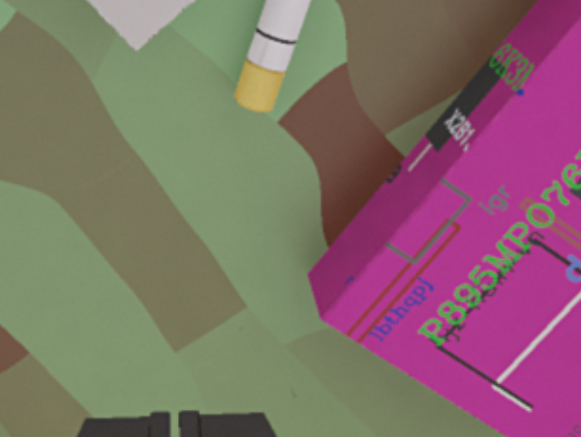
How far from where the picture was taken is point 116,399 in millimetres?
346

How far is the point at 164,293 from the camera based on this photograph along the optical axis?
331mm

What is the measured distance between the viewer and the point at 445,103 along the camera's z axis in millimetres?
315

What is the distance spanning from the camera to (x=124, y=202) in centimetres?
31.5

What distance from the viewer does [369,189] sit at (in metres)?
0.32

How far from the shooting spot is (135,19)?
26.8 centimetres
